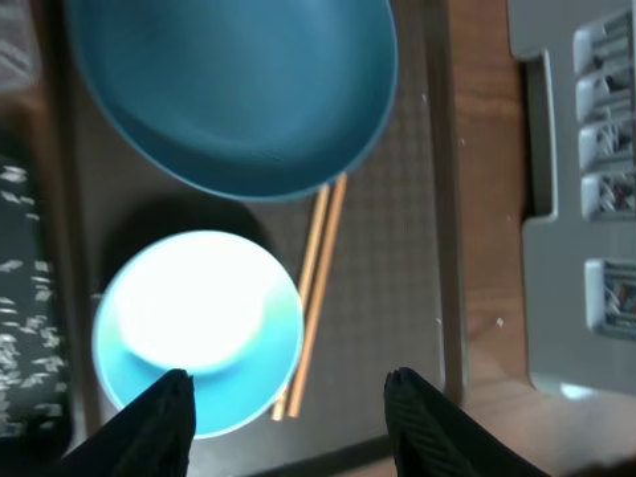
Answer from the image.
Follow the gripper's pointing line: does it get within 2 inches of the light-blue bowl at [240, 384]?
no

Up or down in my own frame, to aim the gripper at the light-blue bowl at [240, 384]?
You'd move down.

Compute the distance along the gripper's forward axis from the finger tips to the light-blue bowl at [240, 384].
Around 5.6 inches to go.

